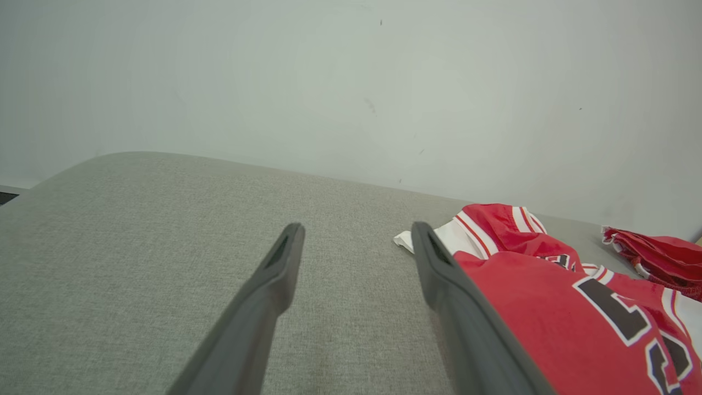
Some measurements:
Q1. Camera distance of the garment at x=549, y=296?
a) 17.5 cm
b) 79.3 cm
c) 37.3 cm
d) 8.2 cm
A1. a) 17.5 cm

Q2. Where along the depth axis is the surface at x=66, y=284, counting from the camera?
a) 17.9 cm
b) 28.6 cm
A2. a) 17.9 cm

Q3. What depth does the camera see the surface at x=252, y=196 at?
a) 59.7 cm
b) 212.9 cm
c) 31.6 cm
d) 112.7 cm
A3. c) 31.6 cm

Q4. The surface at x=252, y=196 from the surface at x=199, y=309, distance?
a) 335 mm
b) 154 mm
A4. b) 154 mm

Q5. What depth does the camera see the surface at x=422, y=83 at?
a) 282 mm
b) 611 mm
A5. b) 611 mm

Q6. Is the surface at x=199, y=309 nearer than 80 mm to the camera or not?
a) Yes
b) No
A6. b) No

